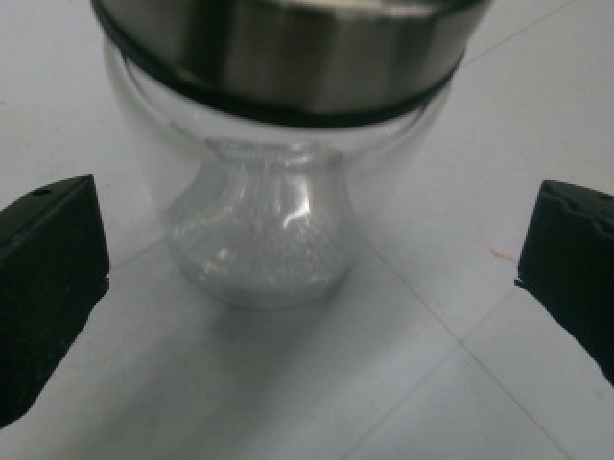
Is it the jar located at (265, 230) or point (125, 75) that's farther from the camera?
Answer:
Point (125, 75) is the more distant one.
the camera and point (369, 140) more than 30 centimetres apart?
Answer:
no
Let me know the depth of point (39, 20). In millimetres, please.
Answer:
It's 195 millimetres away.
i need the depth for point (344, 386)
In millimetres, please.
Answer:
Depth: 132 millimetres.
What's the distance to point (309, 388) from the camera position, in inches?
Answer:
Approximately 5.1 inches.
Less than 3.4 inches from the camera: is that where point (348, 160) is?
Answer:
no
